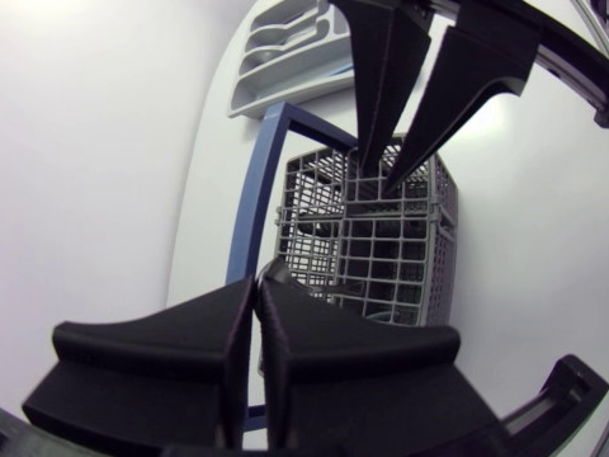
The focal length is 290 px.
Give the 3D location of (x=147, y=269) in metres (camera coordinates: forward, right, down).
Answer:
(0.631, -0.382, 0.109)

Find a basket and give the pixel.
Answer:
(420, 274)

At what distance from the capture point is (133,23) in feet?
1.792

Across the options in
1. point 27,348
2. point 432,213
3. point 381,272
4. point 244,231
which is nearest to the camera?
point 244,231

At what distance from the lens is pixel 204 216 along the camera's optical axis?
1.969ft

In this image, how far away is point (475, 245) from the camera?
0.260 metres

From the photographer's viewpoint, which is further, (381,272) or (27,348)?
(27,348)

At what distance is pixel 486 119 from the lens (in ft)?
0.858

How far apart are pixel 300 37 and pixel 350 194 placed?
408 mm

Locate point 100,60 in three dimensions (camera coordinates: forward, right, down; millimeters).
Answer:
(497, -499, -425)

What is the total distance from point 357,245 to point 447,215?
0.262 ft

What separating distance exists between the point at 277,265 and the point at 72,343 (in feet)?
0.298

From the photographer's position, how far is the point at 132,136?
589 millimetres

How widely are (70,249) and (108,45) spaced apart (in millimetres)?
538

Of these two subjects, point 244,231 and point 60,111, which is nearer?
point 244,231

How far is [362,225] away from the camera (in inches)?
8.63

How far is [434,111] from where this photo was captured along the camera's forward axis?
88 millimetres

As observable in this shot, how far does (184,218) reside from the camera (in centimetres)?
66.2
